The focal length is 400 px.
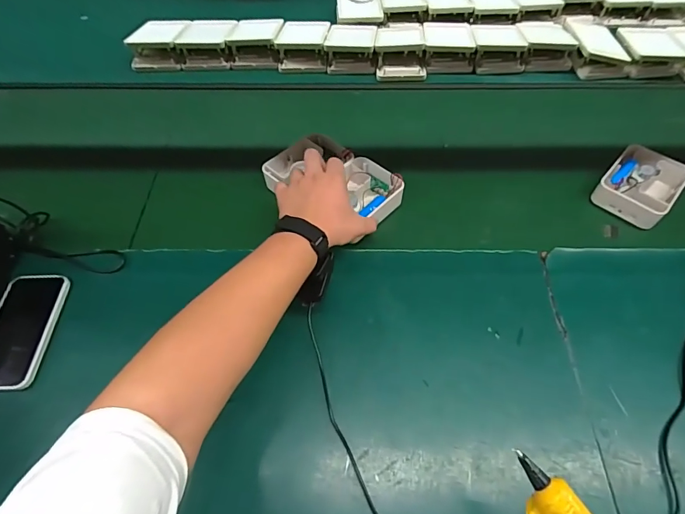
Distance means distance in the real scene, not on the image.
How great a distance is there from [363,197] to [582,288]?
33.3 centimetres

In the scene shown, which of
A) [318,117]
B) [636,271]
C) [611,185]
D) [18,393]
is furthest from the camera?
[318,117]

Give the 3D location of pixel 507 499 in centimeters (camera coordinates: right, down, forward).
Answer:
(17.1, 25.0, 41.5)

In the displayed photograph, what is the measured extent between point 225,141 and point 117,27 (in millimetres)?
396

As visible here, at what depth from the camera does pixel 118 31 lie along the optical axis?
1011mm

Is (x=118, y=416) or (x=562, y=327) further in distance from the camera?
(x=562, y=327)

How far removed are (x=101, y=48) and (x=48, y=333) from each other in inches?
31.35

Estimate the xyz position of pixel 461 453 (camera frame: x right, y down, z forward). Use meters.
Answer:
(0.130, 0.214, 0.440)

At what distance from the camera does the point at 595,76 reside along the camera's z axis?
80.4cm

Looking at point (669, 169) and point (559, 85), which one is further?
point (559, 85)

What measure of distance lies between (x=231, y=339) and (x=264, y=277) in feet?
0.225

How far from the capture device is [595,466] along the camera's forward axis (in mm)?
431

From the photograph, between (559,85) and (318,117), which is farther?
(318,117)

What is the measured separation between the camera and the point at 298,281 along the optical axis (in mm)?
449

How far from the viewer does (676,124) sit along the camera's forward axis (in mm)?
830

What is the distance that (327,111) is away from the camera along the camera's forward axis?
134.8 cm

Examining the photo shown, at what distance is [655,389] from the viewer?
0.467 m

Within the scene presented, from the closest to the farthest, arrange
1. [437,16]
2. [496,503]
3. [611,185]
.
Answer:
[496,503] → [611,185] → [437,16]

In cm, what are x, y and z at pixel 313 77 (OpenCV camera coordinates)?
(-5.9, -37.3, 83.9)

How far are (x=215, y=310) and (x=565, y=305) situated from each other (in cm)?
44.3

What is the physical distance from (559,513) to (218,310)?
1.045ft

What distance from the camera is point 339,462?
0.441 meters

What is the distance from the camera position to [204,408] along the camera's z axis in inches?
13.58
